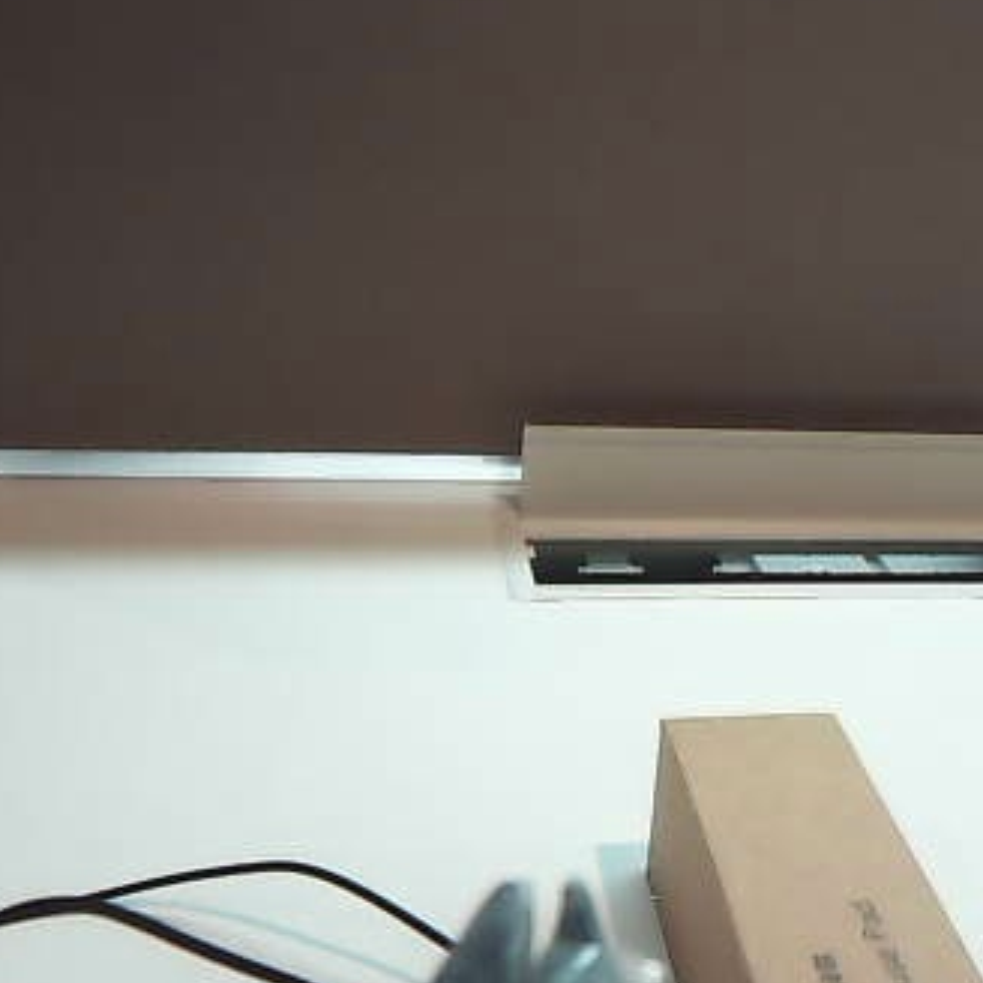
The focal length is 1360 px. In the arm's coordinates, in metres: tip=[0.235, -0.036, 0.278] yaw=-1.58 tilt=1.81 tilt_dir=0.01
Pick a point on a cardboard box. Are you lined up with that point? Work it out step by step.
Cardboard box: at (801, 909)
Where the gripper would land if lowered straight down: below the image
Error right in the image ≈ 0.057 m
Error up in the image ≈ 0.265 m
Image right, in the arm's axes = (cos(yaw), sin(yaw)) = (cos(-1.58), sin(-1.58)) = (-0.009, -1.000)
Image up, in the arm's axes = (-sin(yaw), cos(yaw)) = (1.000, -0.009)
Move = error right × image right + error up × image up = 0.057 × (-0.009, -1.000) + 0.265 × (1.000, -0.009) = (0.264, -0.059) m
Target = tip + move = (0.235, -0.036) + (0.264, -0.059) = (0.499, -0.095) m
Length of the move = √(0.264² + (-0.059)²) = 0.271 m
Lined up (within 0.02 m)? 0.271 ≥ 0.02, so no
